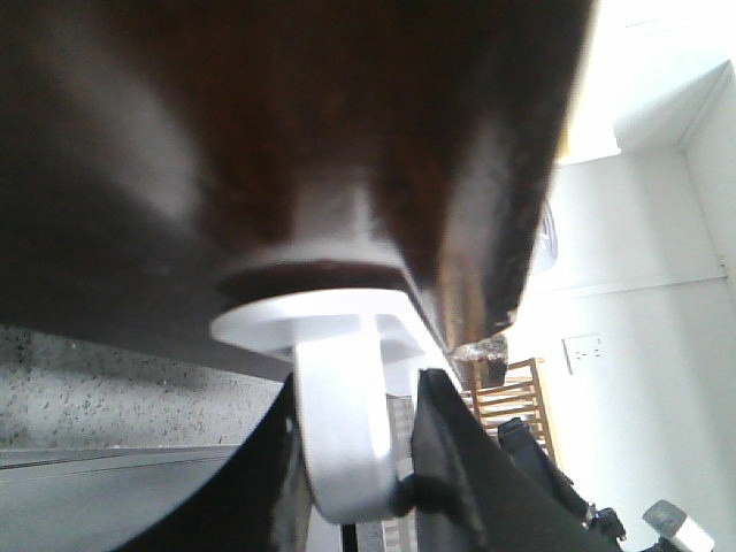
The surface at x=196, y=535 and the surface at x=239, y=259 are 0.039 m apart.
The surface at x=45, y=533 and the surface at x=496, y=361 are 0.208 m apart.
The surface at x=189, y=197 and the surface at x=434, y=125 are 0.031 m apart.
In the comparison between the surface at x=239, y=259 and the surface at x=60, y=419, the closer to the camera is the surface at x=239, y=259.
